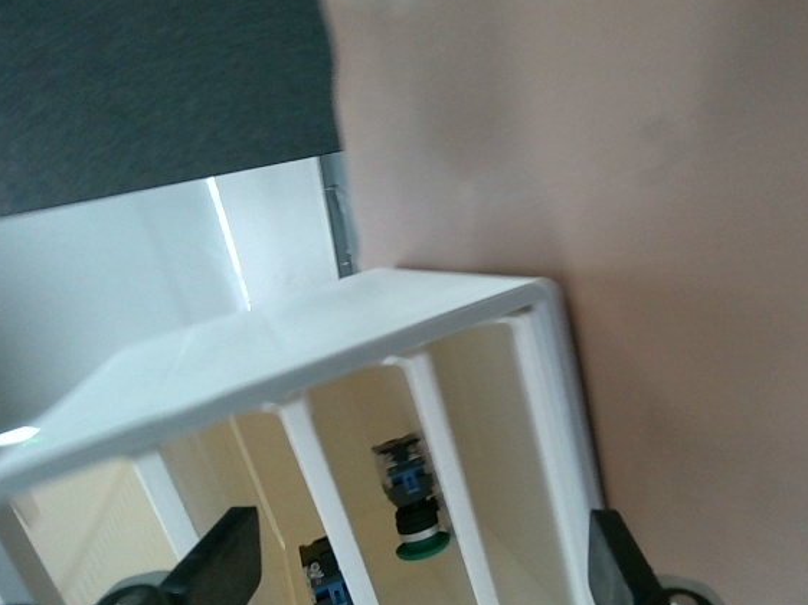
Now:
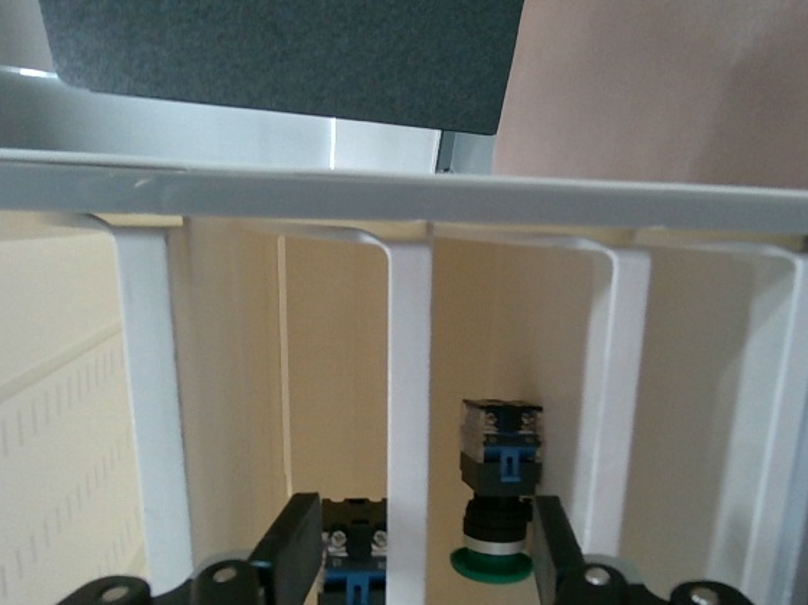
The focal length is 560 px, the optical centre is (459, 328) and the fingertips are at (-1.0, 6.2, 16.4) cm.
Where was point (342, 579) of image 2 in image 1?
[325, 590]
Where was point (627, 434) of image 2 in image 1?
[453, 452]
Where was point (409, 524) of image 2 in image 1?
[346, 545]
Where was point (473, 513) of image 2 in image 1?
[401, 519]
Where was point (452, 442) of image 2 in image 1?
[374, 478]
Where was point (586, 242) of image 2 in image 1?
[391, 358]
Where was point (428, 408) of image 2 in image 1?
[332, 480]
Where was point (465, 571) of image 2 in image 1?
[409, 556]
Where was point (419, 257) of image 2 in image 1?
[298, 405]
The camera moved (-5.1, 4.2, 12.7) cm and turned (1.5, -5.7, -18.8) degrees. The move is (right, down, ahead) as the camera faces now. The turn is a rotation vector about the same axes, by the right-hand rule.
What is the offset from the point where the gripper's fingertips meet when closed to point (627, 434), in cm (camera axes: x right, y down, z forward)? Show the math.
In image 1: (453, 452)
Lens distortion: small
Without the rotation = (453, 452) rotated by (-1.5, 5.7, 18.8) degrees = (466, 468)
Parallax in x = 466 - 627 = -161 px
Pixels from centre = 466 - 459 = 7 px
Depth = (focal length · move right - pixels from centre · move ahead) / parallax = (560 · (-5.1) - 7 · 12.7) / (-161) = (-2856 - 88.9) / (-161) = -2944.9 / (-161) = 18.3 cm
Right of the camera = (x - centre x) · depth / focal length = (627 - 459) · 18.3 / 560 = 5.5 cm
Down from the camera = (y - centre y) · depth / focal length = (434 - 328) · 18.3 / 560 = 3.5 cm
Offset = (right, down, depth) - fingertips = (5.5, 3.5, 18.3) - (-1.0, 6.2, 16.4) = (6.5, -2.7, 1.9) cm
Would the fingertips close on that exact spot? no
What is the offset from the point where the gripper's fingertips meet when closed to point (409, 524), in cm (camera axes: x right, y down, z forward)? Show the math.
In image 1: (346, 545)
Lens distortion: small
Without the rotation = (346, 545) rotated by (-1.5, 5.7, 18.8) degrees = (336, 518)
Parallax in x = 336 - 409 = -73 px
Pixels from centre = 336 - 459 = -123 px
Depth = (focal length · move right - pixels from centre · move ahead) / parallax = (560 · (-5.1) - (-123) · 12.7) / (-73) = (-2856 - (-1562.1)) / (-73) = -1293.9 / (-73) = 17.7 cm
Right of the camera = (x - centre x) · depth / focal length = (409 - 459) · 17.7 / 560 = -1.6 cm
Down from the camera = (y - centre y) · depth / focal length = (524 - 328) · 17.7 / 560 = 6.2 cm
Offset = (right, down, depth) - fingertips = (-1.6, 6.2, 17.7) - (-1.0, 6.2, 16.4) = (-0.6, 0.0, 1.3) cm
Would the fingertips close on that exact spot? maybe
